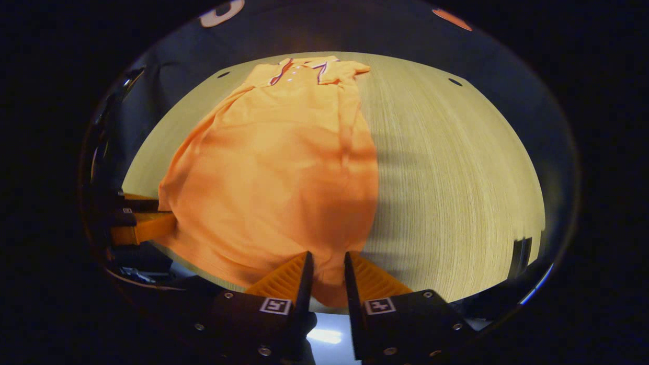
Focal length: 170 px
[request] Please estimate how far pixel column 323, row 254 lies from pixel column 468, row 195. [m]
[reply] 0.177m.
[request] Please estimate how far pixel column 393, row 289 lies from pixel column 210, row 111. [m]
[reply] 0.408m.
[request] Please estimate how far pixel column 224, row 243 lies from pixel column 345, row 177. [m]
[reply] 0.138m.
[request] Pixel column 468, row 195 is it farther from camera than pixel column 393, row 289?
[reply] Yes.
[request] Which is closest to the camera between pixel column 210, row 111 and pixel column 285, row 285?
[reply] Pixel column 285, row 285.
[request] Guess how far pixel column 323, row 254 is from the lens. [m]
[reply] 0.127m.
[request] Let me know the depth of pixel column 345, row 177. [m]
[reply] 0.158m.
